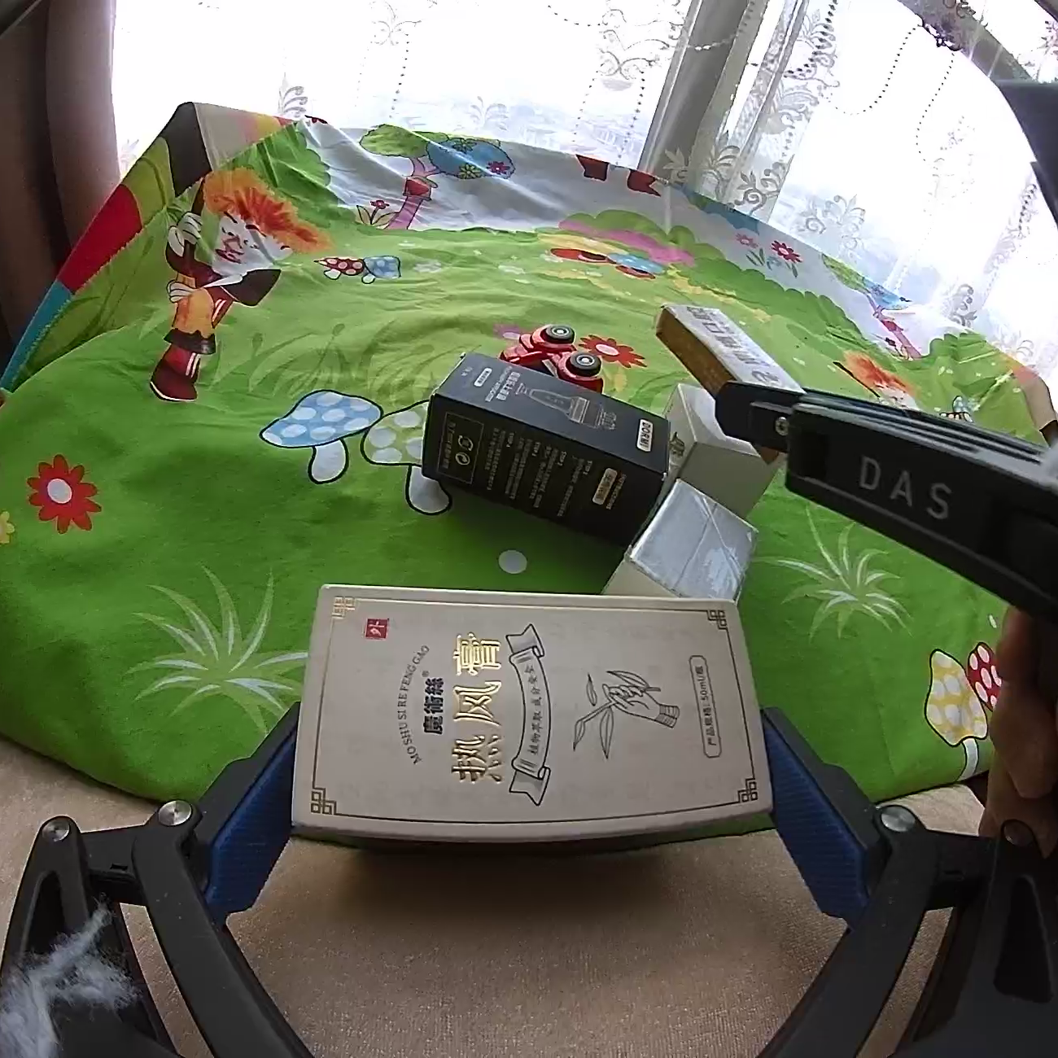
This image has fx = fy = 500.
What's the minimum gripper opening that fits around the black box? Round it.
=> 2 inches
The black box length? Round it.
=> 3 inches
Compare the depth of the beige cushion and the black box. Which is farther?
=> The black box
